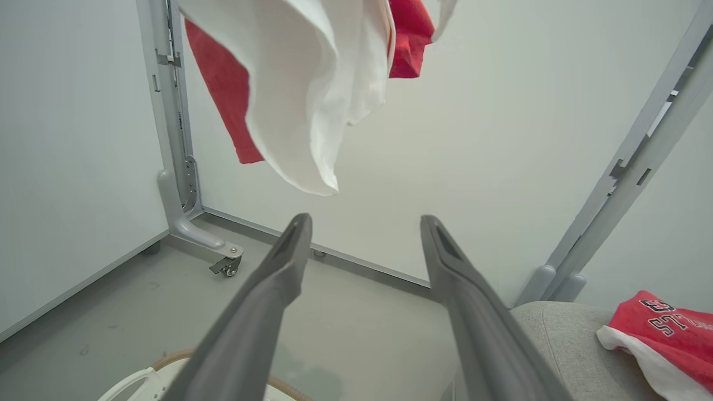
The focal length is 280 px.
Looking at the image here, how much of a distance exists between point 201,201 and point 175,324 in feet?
1.229

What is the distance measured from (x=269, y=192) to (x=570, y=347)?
689 mm

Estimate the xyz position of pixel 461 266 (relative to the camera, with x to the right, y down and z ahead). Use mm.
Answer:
(31, 20, 80)

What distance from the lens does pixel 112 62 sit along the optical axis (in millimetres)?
477

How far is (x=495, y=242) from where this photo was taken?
63.1cm

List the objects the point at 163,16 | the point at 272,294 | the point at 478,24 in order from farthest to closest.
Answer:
the point at 163,16, the point at 478,24, the point at 272,294

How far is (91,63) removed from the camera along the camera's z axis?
1.459 feet

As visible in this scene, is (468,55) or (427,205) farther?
(427,205)

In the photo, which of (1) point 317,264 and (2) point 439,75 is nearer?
(2) point 439,75

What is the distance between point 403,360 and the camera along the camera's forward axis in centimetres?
61.1

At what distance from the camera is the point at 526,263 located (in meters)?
0.629

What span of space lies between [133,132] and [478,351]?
0.721 metres

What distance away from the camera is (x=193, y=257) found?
2.543ft

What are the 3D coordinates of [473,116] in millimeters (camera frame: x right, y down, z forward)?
(232, -164, 534)

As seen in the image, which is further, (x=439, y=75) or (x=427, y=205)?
(x=427, y=205)

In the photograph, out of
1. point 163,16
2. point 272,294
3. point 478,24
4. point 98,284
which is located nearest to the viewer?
point 272,294

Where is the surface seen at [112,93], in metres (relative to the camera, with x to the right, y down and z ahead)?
(-0.460, -0.202, 0.495)

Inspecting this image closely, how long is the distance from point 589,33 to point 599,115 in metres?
0.143

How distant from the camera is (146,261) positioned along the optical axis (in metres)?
0.729

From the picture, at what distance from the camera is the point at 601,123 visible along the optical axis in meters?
0.479

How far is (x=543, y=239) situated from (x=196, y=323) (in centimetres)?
79.8

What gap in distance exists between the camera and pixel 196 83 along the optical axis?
667mm

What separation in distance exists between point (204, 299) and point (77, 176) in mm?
369
